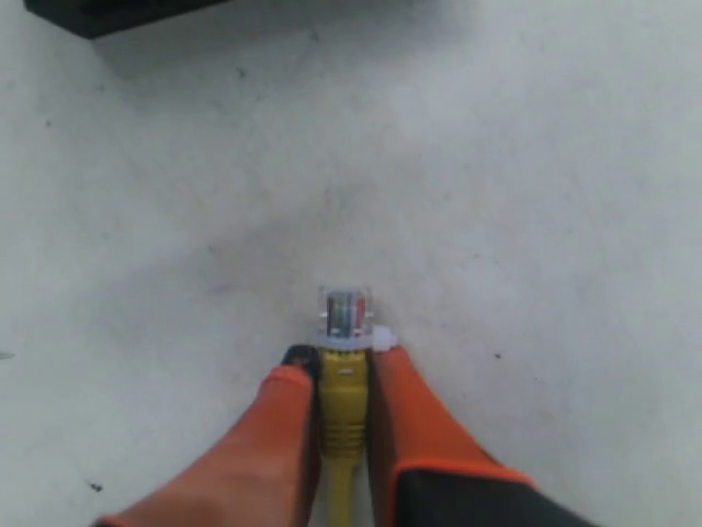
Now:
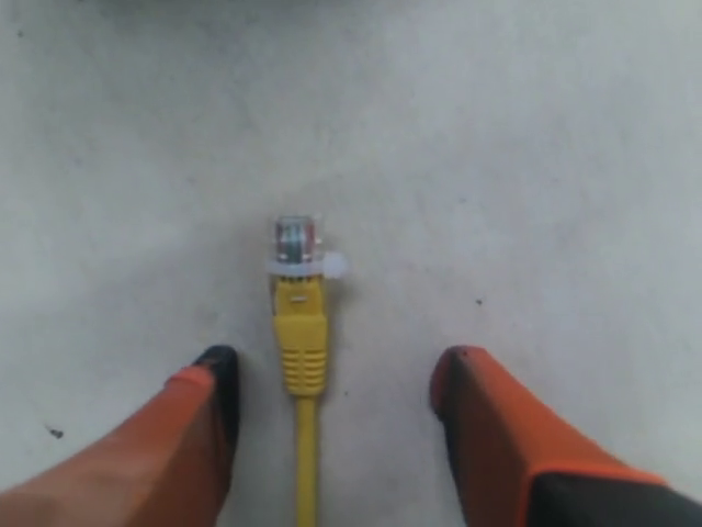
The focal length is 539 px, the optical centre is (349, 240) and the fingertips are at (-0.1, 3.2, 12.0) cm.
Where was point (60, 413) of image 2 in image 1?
[98, 467]
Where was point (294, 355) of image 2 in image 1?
[337, 426]
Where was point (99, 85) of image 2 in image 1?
[120, 163]
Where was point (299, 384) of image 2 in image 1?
[340, 456]
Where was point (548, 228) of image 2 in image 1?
[565, 280]
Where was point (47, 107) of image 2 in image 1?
[74, 186]
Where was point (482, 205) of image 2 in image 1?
[498, 260]
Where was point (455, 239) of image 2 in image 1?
[471, 295]
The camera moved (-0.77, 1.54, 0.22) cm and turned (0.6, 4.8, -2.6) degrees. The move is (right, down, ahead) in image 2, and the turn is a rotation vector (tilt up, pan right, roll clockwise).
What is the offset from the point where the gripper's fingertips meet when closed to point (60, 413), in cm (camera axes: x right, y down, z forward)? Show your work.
Same point in image 1: (98, 467)
Lens distortion: small
Corrected for the turn = (98, 467) rotated by (-0.6, -4.8, 2.6) degrees = (28, 471)
Parallax in y = 471 - 413 = 58 px
Pixels from centre = 471 - 240 = 231 px
Depth = (focal length · move down - pixels from centre · move ahead) / parallax = (539 · 1.54 - 231 · 0.22) / 58 = (830.06 - 50.82) / 58 = 779.24 / 58 = 13.4 cm
Right of the camera = (x - centre x) · depth / focal length = (60 - 349) · 13.4 / 539 = -7.2 cm
Down from the camera = (y - centre y) · depth / focal length = (413 - 240) · 13.4 / 539 = 4.3 cm
From the fingertips = (right, down, depth) - fingertips = (-7.2, 4.3, 13.4) - (-0.1, 3.2, 12.0) = (-7.1, 1.1, 1.4) cm
Would closing now pinch that exact spot? no
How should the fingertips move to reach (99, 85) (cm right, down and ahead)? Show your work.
Same point in image 1: (120, 163)
Lens distortion: small
Corrected for the turn = (120, 163) rotated by (-0.6, -4.8, 2.6) degrees = (69, 154)
Parallax in y = 154 - 85 = 69 px
Pixels from centre = 154 - 240 = -86 px
Depth = (focal length · move down - pixels from centre · move ahead) / parallax = (539 · 1.54 - (-86) · 0.22) / 69 = (830.06 - (-18.92)) / 69 = 848.98 / 69 = 12.3 cm
Right of the camera = (x - centre x) · depth / focal length = (99 - 349) · 12.3 / 539 = -5.7 cm
Down from the camera = (y - centre y) · depth / focal length = (85 - 240) · 12.3 / 539 = -3.5 cm
From the fingertips = (right, down, depth) - fingertips = (-5.7, -3.5, 12.3) - (-0.1, 3.2, 12.0) = (-5.6, -6.7, 0.3) cm
Would closing now pinch that exact spot? no
